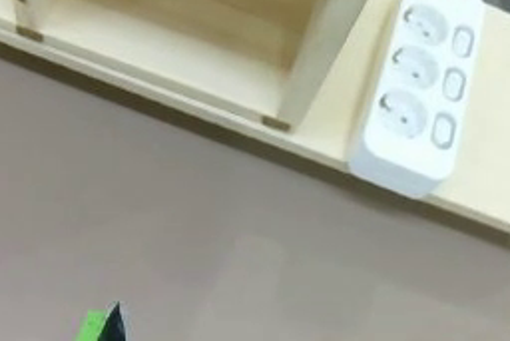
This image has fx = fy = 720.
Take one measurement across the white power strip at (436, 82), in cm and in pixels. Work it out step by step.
Real span ≈ 7.0 cm
Endpoints: (381, 65), (468, 93)
Span in pixels = sqrt((468 - 381)^2 + (93 - 65)^2) = 91 px
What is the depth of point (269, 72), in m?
0.516
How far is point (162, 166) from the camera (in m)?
0.539
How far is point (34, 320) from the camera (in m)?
0.467
